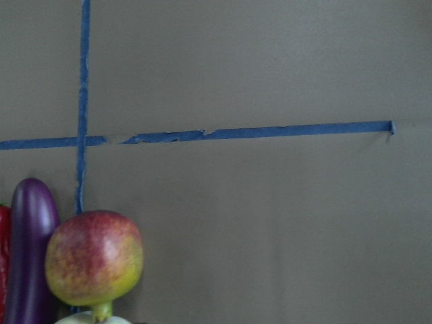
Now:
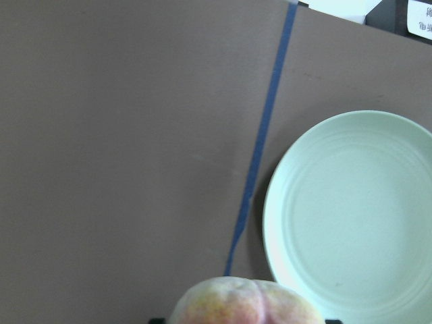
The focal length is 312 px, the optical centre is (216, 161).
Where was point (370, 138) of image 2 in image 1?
out of view
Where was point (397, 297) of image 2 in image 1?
out of view
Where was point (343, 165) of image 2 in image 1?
out of view
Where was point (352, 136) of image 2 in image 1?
out of view
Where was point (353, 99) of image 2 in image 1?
out of view
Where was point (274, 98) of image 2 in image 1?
out of view
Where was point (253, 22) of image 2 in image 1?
out of view
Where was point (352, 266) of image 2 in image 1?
out of view
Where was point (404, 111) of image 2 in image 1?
out of view
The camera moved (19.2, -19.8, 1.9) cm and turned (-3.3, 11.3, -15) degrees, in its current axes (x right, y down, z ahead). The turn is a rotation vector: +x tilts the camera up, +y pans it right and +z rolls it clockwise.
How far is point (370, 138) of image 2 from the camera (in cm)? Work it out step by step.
Same point in image 1: out of view, so can't triangulate
Estimated depth ≈ 34.2 cm
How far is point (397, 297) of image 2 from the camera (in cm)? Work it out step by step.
Same point in image 1: out of view, so can't triangulate
Estimated depth ≈ 32.7 cm
